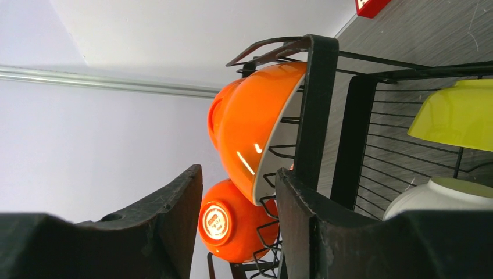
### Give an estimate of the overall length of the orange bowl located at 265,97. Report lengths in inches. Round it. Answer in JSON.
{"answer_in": 4}

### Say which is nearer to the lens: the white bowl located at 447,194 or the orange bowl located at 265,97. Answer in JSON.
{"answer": "orange bowl"}

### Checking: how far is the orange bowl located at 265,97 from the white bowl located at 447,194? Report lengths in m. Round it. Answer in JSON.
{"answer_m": 0.18}

